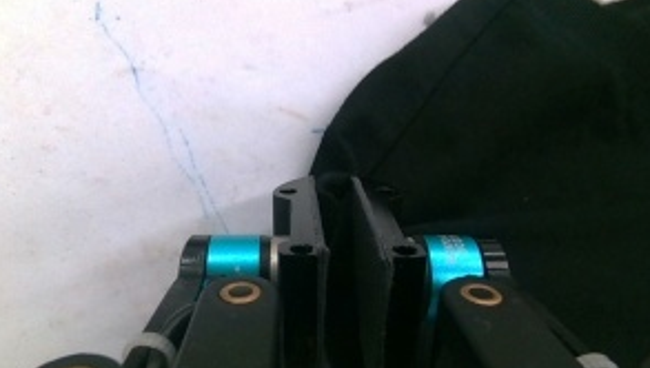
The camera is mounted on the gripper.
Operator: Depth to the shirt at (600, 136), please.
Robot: Looks like 5.0 inches.
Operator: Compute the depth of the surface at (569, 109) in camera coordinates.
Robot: Estimated at 4.8 inches.
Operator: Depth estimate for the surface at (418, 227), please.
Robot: Approximately 4.0 inches.
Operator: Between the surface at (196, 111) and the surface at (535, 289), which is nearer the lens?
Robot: The surface at (535, 289) is closer.
